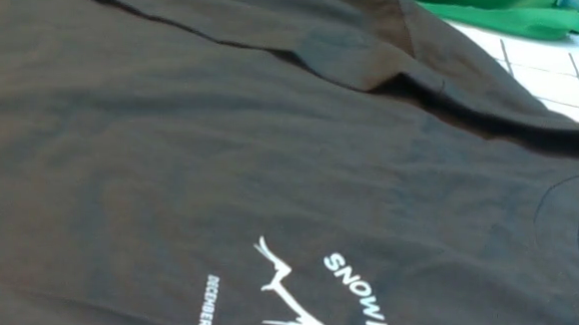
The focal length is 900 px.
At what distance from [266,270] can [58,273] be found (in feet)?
0.276

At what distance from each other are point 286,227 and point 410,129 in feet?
0.434

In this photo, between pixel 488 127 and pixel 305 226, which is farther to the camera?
pixel 488 127

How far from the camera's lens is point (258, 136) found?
1.478 ft

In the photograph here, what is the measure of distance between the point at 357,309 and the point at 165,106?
0.151m

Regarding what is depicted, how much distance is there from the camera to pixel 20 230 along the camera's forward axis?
0.344 metres

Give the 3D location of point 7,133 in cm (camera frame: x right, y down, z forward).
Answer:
(-12.3, -1.3, 39.3)

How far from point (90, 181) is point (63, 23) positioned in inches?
5.61

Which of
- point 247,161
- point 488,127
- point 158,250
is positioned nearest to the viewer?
point 158,250

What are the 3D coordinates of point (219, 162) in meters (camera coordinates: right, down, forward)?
(-0.033, 0.000, 0.420)

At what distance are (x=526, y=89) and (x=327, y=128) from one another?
0.544 feet

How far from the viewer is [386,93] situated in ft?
1.727

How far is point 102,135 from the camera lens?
16.25 inches

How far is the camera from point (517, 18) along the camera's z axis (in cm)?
64.3

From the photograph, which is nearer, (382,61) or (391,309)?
(391,309)

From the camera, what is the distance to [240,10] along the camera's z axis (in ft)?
1.843

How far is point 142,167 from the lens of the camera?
40.1 centimetres

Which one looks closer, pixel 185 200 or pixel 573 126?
pixel 185 200

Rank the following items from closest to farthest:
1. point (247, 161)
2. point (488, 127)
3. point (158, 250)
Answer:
point (158, 250) < point (247, 161) < point (488, 127)

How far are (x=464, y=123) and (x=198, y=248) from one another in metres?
0.214

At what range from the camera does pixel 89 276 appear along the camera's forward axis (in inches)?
13.19

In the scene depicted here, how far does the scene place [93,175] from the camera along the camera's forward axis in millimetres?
386

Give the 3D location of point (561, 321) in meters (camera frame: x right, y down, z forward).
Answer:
(0.117, 0.069, 0.394)
